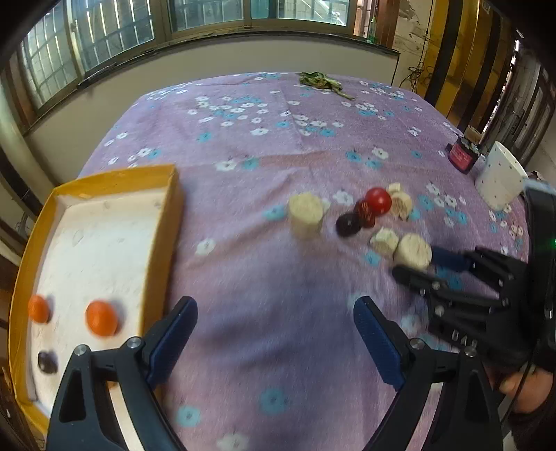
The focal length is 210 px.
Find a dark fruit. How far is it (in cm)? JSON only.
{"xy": [348, 224], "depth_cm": 18.8}
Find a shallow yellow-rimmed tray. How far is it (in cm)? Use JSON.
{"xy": [103, 238], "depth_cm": 19.0}
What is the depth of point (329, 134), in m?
0.29
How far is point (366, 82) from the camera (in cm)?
46.5
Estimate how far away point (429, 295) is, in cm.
12.2
